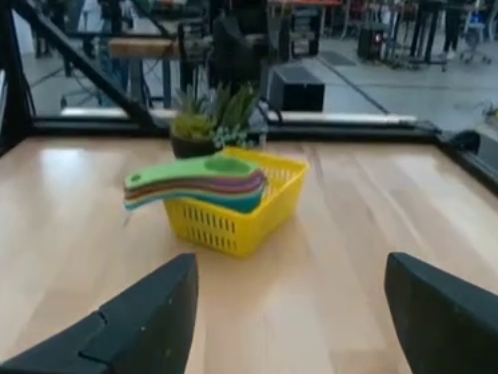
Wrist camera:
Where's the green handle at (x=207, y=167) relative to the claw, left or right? It's left for the green handle at (x=207, y=167).
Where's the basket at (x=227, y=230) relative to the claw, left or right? It's left for the basket at (x=227, y=230).
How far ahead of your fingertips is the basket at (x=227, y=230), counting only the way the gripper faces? About 288 mm.
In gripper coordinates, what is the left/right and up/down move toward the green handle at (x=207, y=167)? Go 63 mm left and 72 mm down.
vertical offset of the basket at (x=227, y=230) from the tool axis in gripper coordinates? You'd move 119 mm down.
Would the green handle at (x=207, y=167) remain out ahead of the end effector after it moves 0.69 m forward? no
